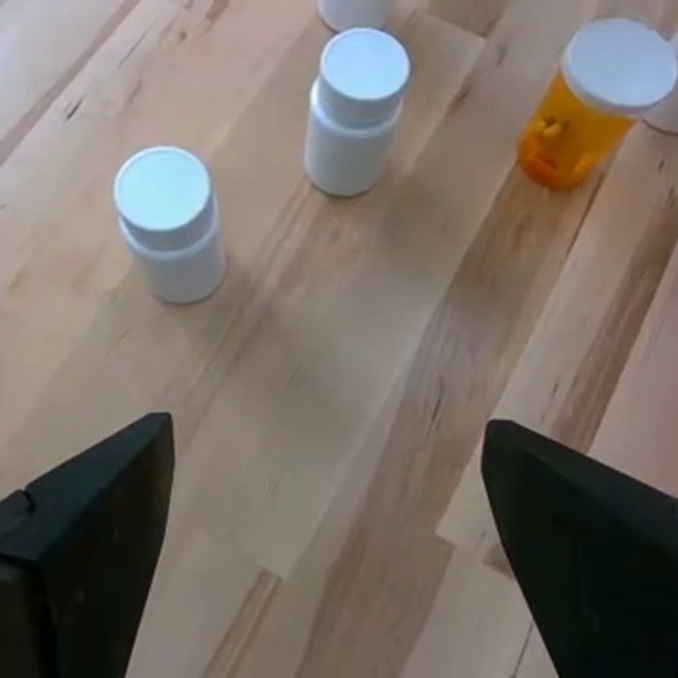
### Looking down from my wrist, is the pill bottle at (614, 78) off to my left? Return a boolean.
false

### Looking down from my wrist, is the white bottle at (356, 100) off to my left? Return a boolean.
false

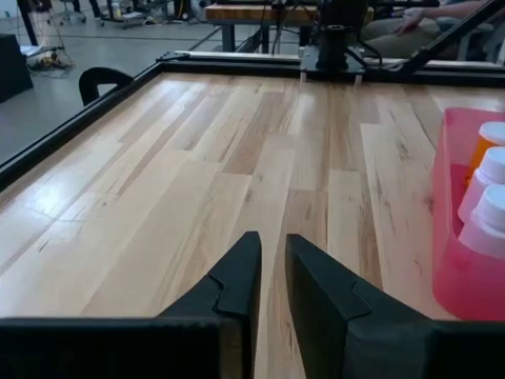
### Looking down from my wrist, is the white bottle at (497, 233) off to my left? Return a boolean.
false

